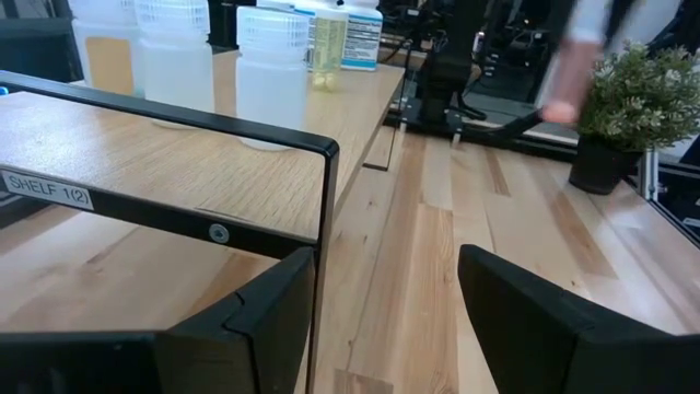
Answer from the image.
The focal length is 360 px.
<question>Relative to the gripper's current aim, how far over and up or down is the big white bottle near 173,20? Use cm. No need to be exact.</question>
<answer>Left by 9 cm, up by 8 cm.</answer>
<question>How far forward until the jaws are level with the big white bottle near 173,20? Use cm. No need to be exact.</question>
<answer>About 8 cm.</answer>
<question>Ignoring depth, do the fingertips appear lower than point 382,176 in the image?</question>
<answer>Yes.</answer>
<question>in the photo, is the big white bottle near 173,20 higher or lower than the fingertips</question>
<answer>Higher.</answer>
